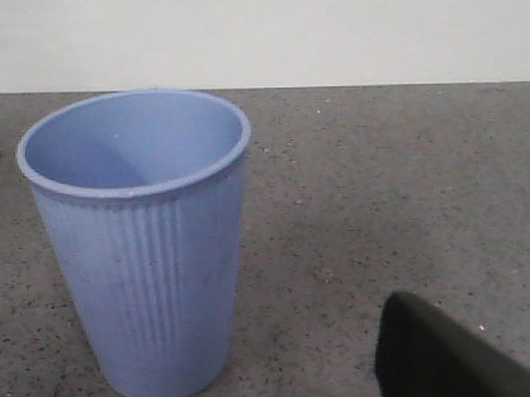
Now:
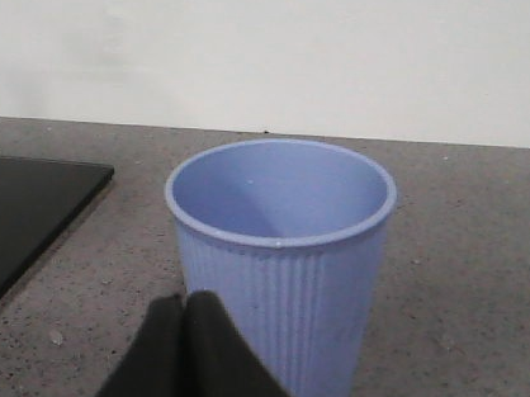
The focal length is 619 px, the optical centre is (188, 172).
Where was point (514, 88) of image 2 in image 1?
[386, 27]
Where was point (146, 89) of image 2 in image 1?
[28, 54]
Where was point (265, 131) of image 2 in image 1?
[155, 88]
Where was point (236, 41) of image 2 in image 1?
out of view
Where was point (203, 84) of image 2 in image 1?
[87, 44]
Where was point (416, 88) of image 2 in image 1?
[296, 34]
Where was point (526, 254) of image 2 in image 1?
[400, 184]
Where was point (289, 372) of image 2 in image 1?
[162, 321]
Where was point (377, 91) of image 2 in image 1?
[259, 40]
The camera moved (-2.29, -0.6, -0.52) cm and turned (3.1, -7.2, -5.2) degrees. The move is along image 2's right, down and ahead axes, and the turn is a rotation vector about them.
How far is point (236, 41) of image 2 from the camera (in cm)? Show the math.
Match in image 1: out of view, so can't triangulate
Depth by eye ~ 52.2 cm
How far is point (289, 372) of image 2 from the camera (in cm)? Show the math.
Match in image 1: (162, 321)
Lens distortion: small
With the camera's turn undone = (162, 321) rotated by (-3.1, 7.2, 5.2) degrees = (225, 358)
Shift in x = 225 - 289 = -64 px
Pixels from centre = 225 - 188 = 37 px
Depth = (focal length * move right - pixels from centre * move ahead) / shift = (619 * (-2.29) - 37 * (-0.52)) / (-64) = (-1417.51 - (-19.24)) / (-64) = -1398.27 / (-64) = 21.8 cm
